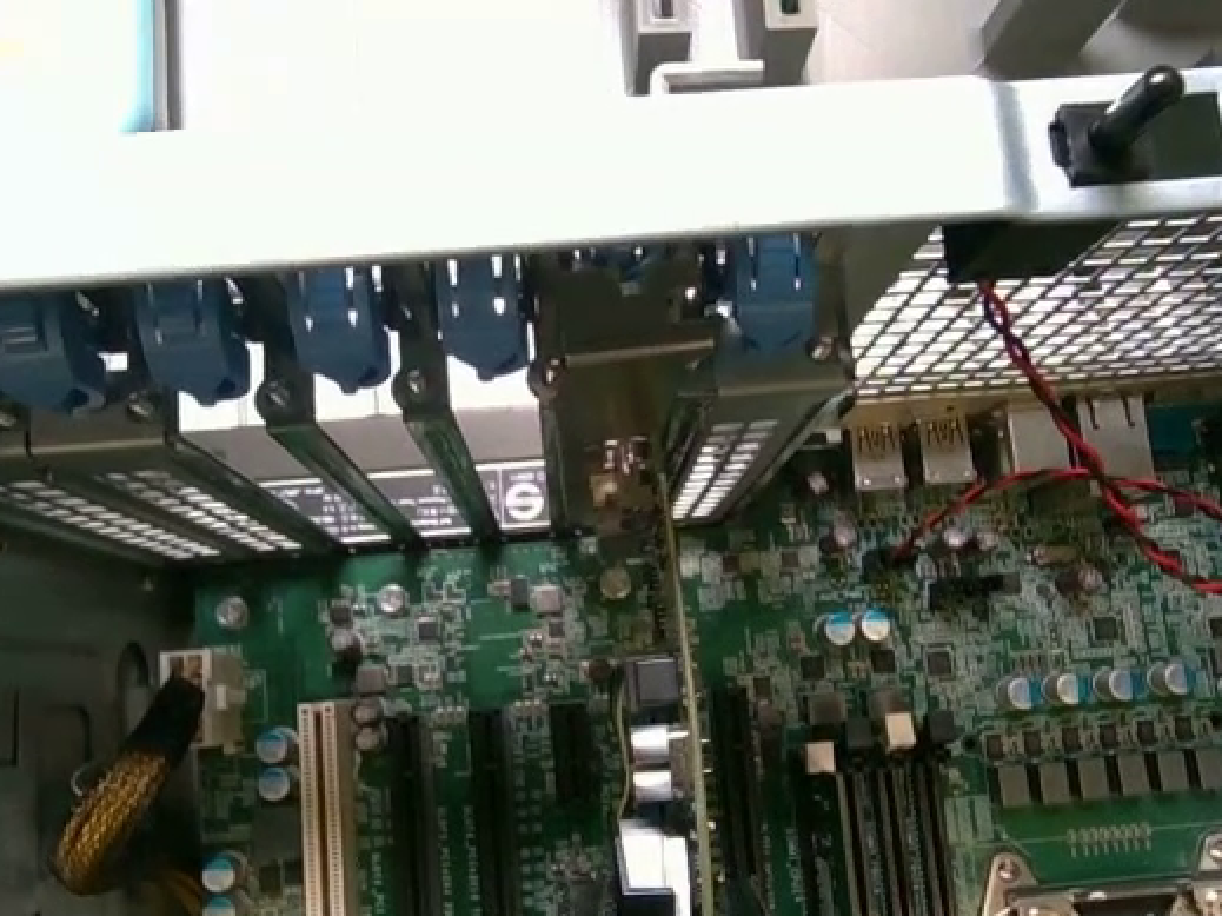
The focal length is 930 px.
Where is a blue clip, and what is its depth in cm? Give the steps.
Position in the image: (344, 323)
Opposite edges: (295, 339), (380, 318)
Apparent span = sqrt((380 - 295)^2 + (339 - 318)^2) = 88 px
True span ≈ 1.2 cm
Depth = focal length * true span / apparent span = 930 * 1.2 / 88 = 12.7 cm
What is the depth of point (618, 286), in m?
0.138
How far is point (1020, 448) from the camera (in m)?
0.223
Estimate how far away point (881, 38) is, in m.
0.285
